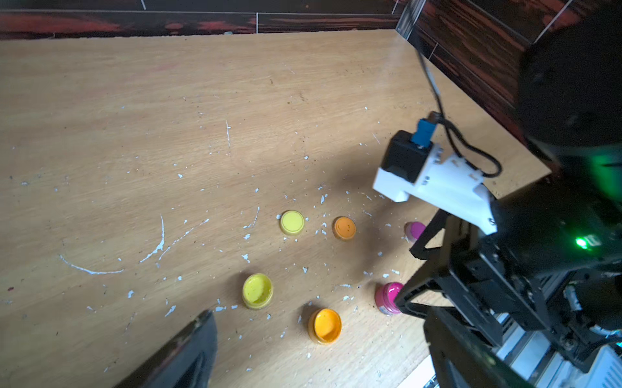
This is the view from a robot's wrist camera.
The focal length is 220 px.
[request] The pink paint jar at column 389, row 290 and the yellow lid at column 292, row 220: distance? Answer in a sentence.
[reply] The direct distance between the pink paint jar at column 389, row 290 and the yellow lid at column 292, row 220 works out to 147 millimeters.
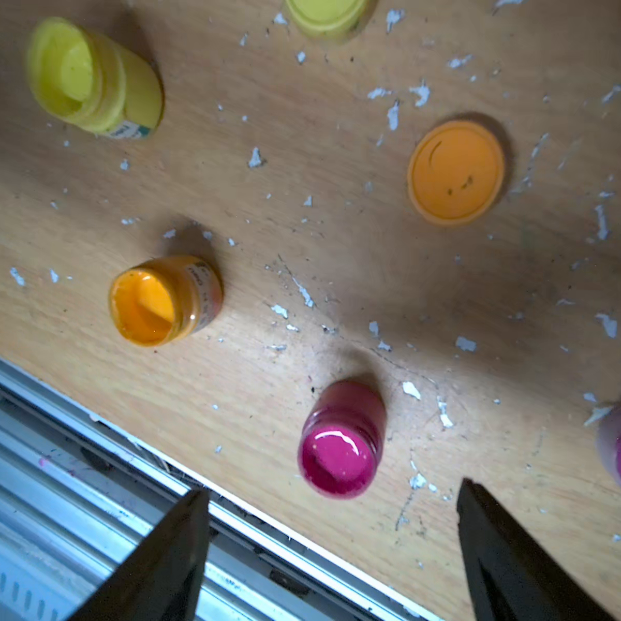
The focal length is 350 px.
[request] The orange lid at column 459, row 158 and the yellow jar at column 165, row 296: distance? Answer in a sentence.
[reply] The direct distance between the orange lid at column 459, row 158 and the yellow jar at column 165, row 296 works out to 117 millimeters.
